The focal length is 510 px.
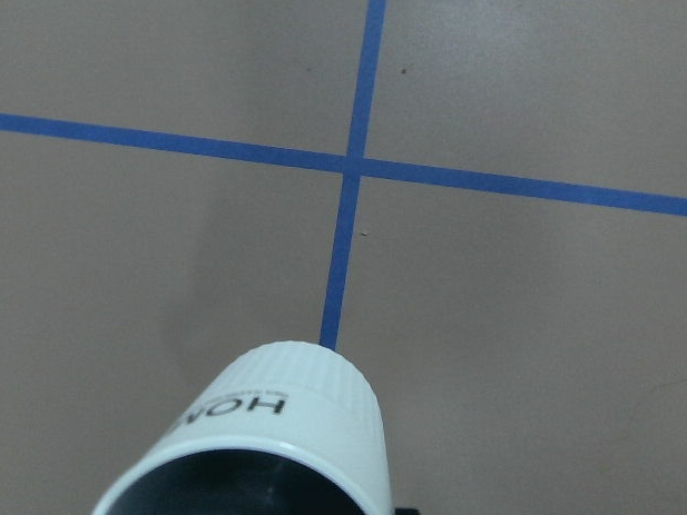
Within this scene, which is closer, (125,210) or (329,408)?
(329,408)

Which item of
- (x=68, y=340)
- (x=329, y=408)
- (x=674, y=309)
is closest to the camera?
(x=329, y=408)

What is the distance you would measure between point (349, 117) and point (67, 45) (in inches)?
6.90

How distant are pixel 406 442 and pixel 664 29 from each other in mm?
276

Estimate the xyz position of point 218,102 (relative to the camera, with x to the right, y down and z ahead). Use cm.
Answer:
(-7.3, -9.1, 30.3)

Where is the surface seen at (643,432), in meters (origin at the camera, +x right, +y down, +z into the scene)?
(0.169, 0.099, 0.290)

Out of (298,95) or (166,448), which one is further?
(298,95)

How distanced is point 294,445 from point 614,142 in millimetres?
266

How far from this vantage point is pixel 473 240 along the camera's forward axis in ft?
0.967

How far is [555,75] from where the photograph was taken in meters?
0.292

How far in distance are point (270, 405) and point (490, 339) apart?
0.656 feet

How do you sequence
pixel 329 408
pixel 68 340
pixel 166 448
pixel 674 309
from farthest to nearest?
pixel 68 340 > pixel 674 309 > pixel 329 408 > pixel 166 448

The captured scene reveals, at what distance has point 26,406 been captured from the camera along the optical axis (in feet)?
1.018

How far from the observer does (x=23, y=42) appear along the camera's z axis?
31.0cm

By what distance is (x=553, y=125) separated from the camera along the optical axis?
0.292 m

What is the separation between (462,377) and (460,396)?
0.036 feet

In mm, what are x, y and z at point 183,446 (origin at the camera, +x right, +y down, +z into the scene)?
(-33, 39, 107)

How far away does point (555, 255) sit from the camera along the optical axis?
0.959ft

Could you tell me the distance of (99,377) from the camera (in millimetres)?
308

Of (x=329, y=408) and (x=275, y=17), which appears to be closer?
(x=329, y=408)

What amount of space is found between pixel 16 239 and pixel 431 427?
27.1 cm

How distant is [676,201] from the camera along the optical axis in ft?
0.945

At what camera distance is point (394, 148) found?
11.70 inches
